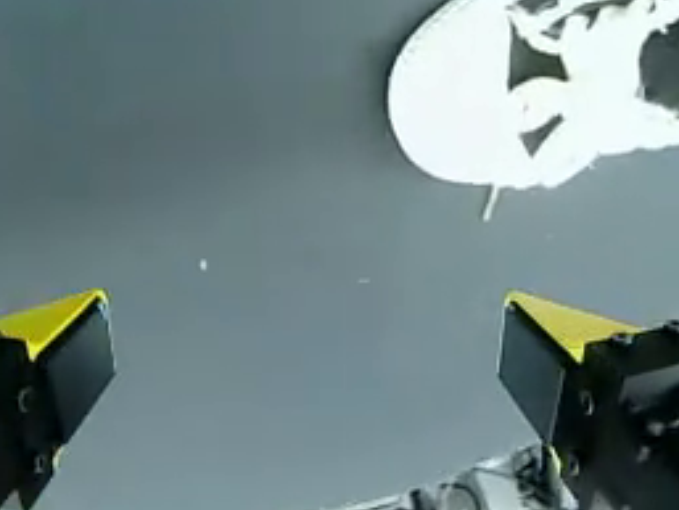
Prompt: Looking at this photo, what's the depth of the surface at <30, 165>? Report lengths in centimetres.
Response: 27.2 cm

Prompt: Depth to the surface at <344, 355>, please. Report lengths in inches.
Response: 13.3 in

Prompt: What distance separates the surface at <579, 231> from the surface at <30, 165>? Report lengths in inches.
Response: 12.8 in

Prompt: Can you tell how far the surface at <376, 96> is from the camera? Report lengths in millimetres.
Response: 278 mm

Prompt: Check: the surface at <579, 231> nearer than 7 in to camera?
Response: no

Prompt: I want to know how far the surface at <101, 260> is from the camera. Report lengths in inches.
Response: 11.7 in

